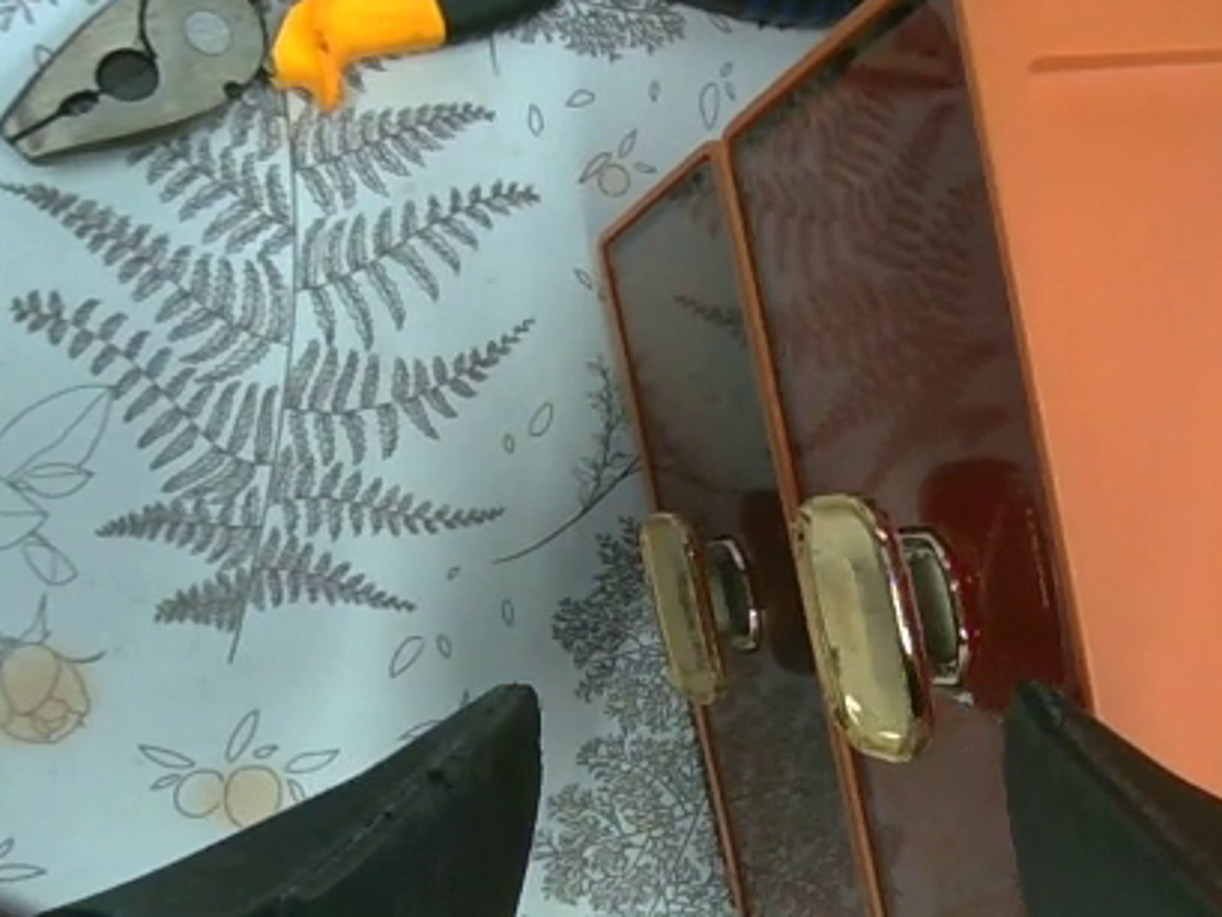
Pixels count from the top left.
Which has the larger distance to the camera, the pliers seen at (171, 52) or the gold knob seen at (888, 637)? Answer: the pliers
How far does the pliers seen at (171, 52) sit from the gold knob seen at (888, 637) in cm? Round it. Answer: 18 cm
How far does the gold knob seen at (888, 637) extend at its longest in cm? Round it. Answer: 4 cm
